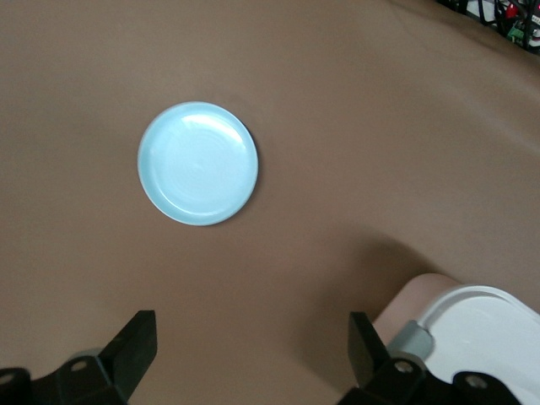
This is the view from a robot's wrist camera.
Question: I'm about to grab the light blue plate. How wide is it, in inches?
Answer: around 7.3 inches

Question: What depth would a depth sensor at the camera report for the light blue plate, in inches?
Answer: around 19.9 inches

